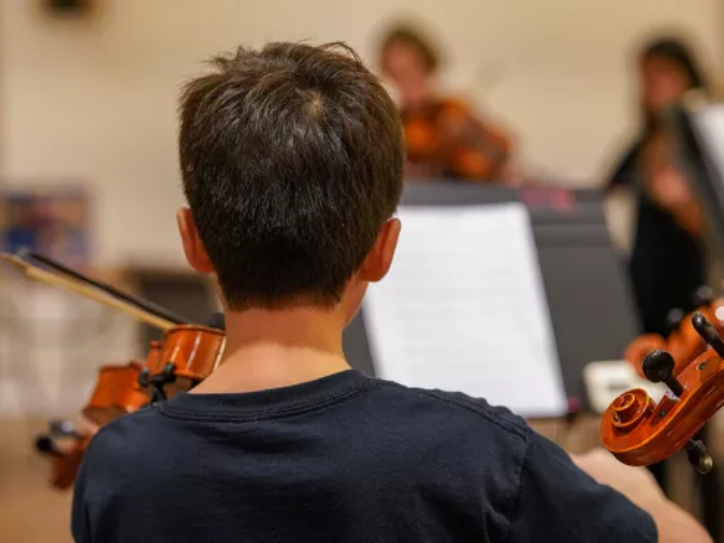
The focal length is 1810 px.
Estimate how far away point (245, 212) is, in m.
1.602
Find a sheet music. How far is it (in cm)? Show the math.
Pixel: (467, 310)
Opposite edges: (410, 207), (527, 416)
Size in pixels = √((527 - 410)² + (416 - 207)²) = 240 px
Real size ≈ 30.3 cm
Distance from the camera = focal length × real size / size in pixels = 1810 × 30.3 / 240 = 228.5 cm
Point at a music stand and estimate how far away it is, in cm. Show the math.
Pixel: (564, 276)
Opposite edges: (403, 203), (635, 311)
Size in pixels = √((635 - 403)² + (311 - 203)²) = 256 px
Real size ≈ 33.7 cm
Distance from the camera = focal length × real size / size in pixels = 1810 × 33.7 / 256 = 238.3 cm
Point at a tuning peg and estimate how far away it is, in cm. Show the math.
Pixel: (663, 370)
Opposite edges: (649, 352), (680, 395)
Size in pixels = √((680 - 649)² + (395 - 352)²) = 53 px
Real size ≈ 4.5 cm
Distance from the camera = focal length × real size / size in pixels = 1810 × 4.5 / 53 = 153.7 cm
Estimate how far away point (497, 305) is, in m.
2.291
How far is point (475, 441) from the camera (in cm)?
157.6
